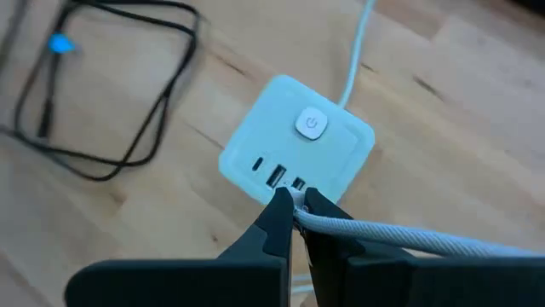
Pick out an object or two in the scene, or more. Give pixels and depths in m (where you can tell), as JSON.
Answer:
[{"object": "grey-white round cable", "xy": [400, 239]}, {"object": "pale blue-white cube-shaped power block", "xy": [293, 153], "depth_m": 0.148}]

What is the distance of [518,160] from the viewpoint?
204 millimetres

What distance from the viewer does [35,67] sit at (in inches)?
11.29

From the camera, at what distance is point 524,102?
205mm

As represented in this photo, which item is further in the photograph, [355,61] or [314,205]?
[355,61]

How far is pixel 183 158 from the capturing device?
0.251 metres

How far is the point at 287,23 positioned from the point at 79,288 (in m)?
0.249

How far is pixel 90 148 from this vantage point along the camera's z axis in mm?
268

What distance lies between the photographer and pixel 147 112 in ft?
0.854

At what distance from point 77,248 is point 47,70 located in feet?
0.606

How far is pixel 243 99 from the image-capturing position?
245 millimetres

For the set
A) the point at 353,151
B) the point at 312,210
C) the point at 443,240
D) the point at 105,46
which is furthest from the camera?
the point at 105,46

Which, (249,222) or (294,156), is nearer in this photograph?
(294,156)

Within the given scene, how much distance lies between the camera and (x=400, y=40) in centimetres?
22.5

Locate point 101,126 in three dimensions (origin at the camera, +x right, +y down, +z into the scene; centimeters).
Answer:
(-16.7, -2.7, 26.8)

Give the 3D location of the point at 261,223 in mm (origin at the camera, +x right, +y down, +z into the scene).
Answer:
(-3, 19, 75)

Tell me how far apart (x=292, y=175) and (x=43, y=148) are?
0.273m

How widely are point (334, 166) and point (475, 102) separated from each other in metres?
0.150
